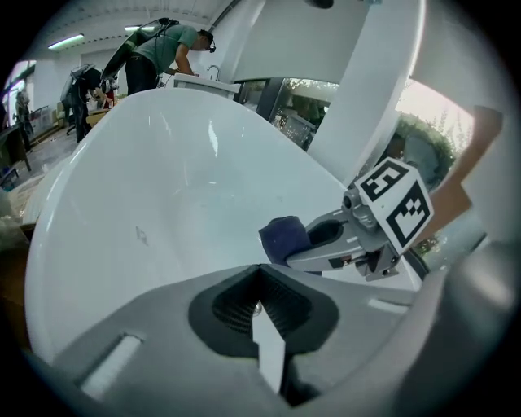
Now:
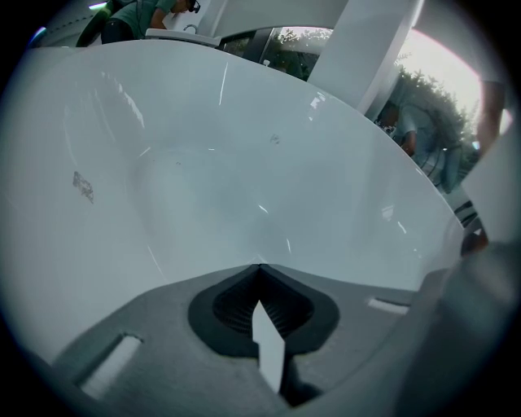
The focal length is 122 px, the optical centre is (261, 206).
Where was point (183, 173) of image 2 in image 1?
[212, 214]
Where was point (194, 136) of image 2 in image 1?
[221, 182]
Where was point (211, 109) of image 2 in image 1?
[235, 161]
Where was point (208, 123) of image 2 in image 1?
[233, 172]
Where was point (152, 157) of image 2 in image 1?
[186, 196]
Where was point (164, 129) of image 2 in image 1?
[196, 173]
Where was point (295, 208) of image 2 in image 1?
hidden
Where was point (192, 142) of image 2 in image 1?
[219, 186]
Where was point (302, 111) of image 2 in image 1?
[307, 172]
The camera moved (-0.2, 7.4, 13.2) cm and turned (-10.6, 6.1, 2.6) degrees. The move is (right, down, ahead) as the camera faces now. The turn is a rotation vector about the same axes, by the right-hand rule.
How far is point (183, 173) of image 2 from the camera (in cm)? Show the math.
Match in image 1: (212, 214)
Lens distortion: too large to triangulate
Estimated depth: about 42.8 cm
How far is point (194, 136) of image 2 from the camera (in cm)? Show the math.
Match in image 1: (221, 182)
Lens distortion: too large to triangulate
Estimated depth: about 47.5 cm
